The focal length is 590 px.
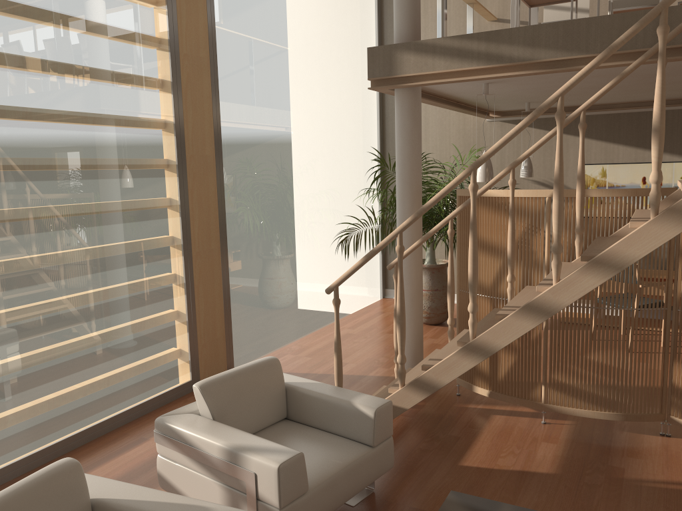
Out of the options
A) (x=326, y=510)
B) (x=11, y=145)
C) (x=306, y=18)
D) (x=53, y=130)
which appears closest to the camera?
(x=326, y=510)

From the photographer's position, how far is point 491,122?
741cm

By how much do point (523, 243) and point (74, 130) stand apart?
310 centimetres

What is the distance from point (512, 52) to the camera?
3.89 metres

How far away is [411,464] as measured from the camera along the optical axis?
3.63m

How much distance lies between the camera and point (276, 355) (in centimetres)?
588

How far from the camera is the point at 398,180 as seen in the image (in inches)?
179

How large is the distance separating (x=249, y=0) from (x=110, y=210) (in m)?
2.53

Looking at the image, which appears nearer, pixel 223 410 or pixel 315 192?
pixel 223 410

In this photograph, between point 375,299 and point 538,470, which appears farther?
point 375,299

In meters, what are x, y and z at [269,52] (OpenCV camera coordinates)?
(-0.70, -1.97, 5.74)

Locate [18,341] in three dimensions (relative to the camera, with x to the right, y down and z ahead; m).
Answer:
(-1.96, 0.52, 3.58)

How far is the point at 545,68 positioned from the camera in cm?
386

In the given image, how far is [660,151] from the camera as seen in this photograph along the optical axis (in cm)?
265

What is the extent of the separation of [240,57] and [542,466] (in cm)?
415

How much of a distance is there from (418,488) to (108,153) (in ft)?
9.81

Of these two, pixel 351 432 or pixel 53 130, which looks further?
pixel 53 130

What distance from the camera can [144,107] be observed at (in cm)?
437

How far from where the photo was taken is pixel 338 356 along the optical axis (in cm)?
360

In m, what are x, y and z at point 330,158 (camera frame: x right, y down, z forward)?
(-0.13, -1.14, 6.89)

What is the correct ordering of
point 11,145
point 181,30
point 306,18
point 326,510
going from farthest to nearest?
point 306,18, point 181,30, point 11,145, point 326,510

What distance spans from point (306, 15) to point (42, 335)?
4.27 m

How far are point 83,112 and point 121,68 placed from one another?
480 mm
